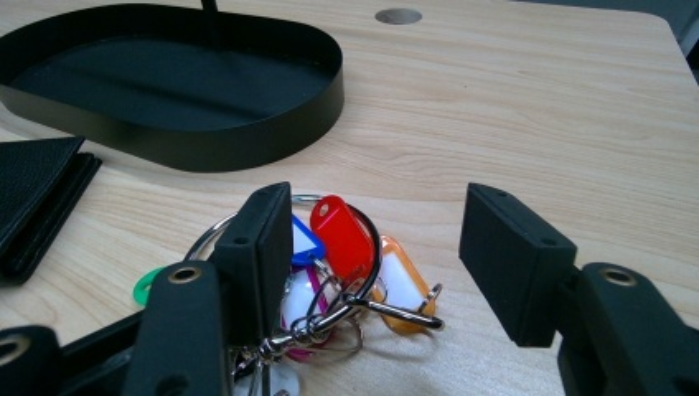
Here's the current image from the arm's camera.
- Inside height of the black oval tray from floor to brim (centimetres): 2.8
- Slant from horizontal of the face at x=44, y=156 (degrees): 3
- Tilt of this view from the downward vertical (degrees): 44
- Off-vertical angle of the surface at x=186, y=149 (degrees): 2
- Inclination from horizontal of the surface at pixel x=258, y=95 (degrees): 1
